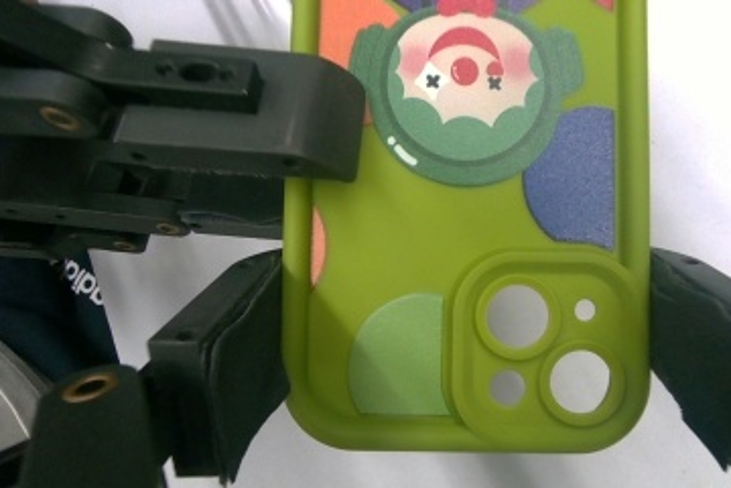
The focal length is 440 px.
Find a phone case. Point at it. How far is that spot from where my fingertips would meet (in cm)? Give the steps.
Where the fingertips would meet: pixel (458, 269), depth ≈ 11.2 cm
Phone case: pixel (468, 259), depth ≈ 8.2 cm
Ahead = object depth − fingertip depth = 8.2 − 11.2 = -3.0 cm
Right of the fingertips ≈ -0.1 cm
Down from the fingertips ≈ -0.4 cm
Total distance = √(ahead² + right² + down²) = √((-3.0)² + (-0.1)² + (-0.4)²) = 3.0 cm
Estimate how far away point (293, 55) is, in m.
0.071
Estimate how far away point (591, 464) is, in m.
0.147
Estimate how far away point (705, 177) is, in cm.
17.1
